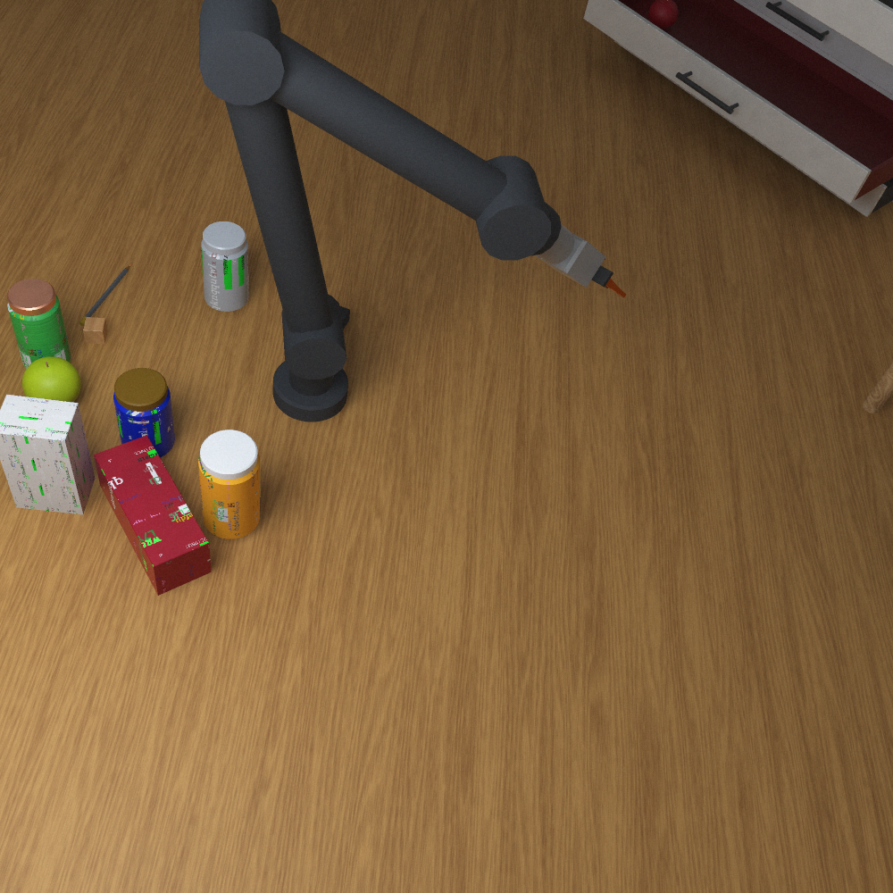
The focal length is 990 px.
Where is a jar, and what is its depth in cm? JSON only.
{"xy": [229, 484], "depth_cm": 121.4}
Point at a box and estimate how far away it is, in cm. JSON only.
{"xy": [153, 514], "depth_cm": 124.0}
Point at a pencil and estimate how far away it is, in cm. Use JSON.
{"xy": [104, 295], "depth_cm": 154.3}
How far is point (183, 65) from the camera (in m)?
1.96
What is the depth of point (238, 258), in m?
1.49
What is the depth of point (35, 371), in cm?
135.5
